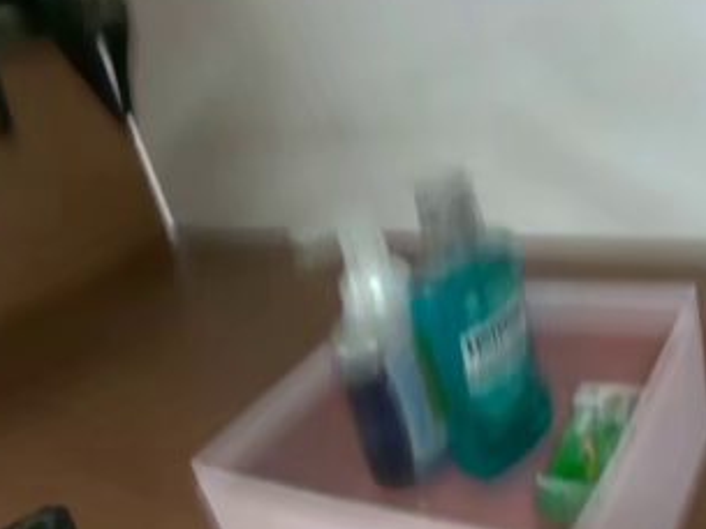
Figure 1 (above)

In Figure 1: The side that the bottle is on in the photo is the right.
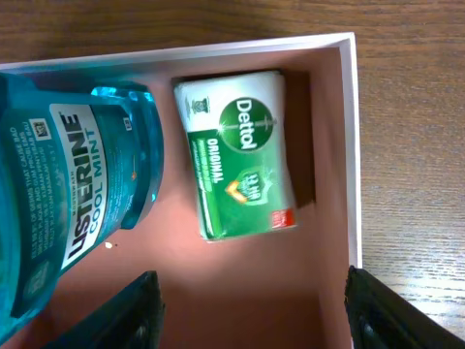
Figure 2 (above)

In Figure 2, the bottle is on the left.
